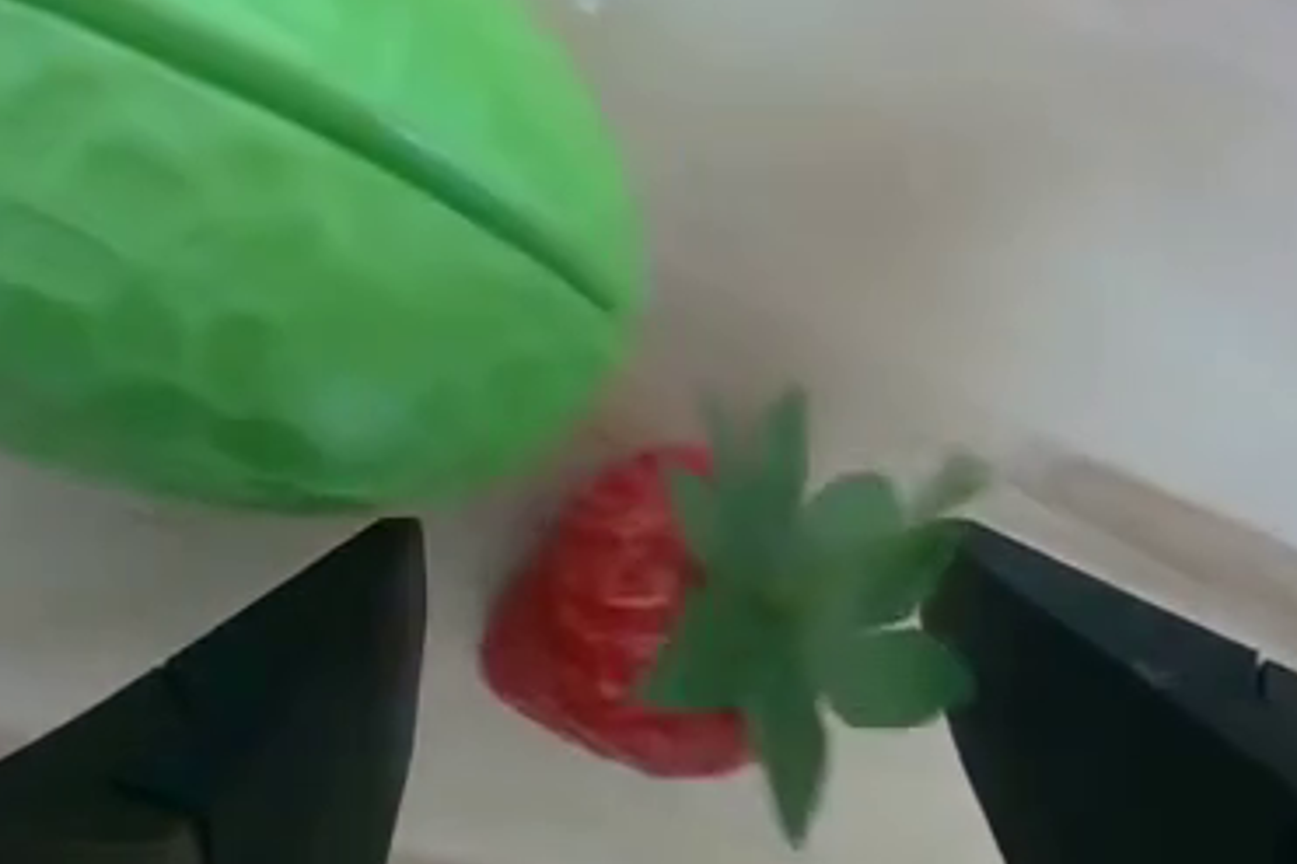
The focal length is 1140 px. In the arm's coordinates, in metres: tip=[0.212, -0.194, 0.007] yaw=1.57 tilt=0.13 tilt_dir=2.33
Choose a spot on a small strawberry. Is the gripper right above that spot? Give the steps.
Small strawberry: pixel (686, 620)
Spot straight below the gripper: (695, 539)
Gap right in the picture ~ -0.001 m
Gap up in the picture ~ -0.008 m
Picture right, in the arm's axes = (cos(yaw), sin(yaw)) = (cos(1.57), sin(1.57)) = (0.001, 1.000)
Picture up, in the arm's axes = (-sin(yaw), cos(yaw)) = (-1.000, 0.001)
Move = gap right * picture right + gap up * picture up = -0.001 * (0.001, 1.000) + (-0.008) * (-1.000, 0.001) = (0.008, -0.001) m
Goal = tip + move = (0.212, -0.194) + (0.008, -0.001) = (0.220, -0.195) m
Distance to move = sqrt(0.008**2 + (-0.001)**2) = 0.008 m
Lined up (within 0.02 m)? 0.008 < 0.02, so yes
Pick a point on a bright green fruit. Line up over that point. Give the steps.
Bright green fruit: pixel (148, 190)
Spot straight below the gripper: (695, 539)
Gap right in the picture ~ -0.040 m
Gap up in the picture ~ 0.039 m
Picture right, in the arm's axes = (cos(yaw), sin(yaw)) = (cos(1.57), sin(1.57)) = (0.001, 1.000)
Picture up, in the arm's axes = (-sin(yaw), cos(yaw)) = (-1.000, 0.001)
Move = gap right * picture right + gap up * picture up = -0.040 * (0.001, 1.000) + 0.039 * (-1.000, 0.001) = (-0.039, -0.040) m
Goal = tip + move = (0.212, -0.194) + (-0.039, -0.040) = (0.173, -0.234) m
Distance to move = sqrt((-0.039)**2 + (-0.040)**2) = 0.056 m
Lined up already (within 0.02 m)? 0.056 >= 0.02, so no
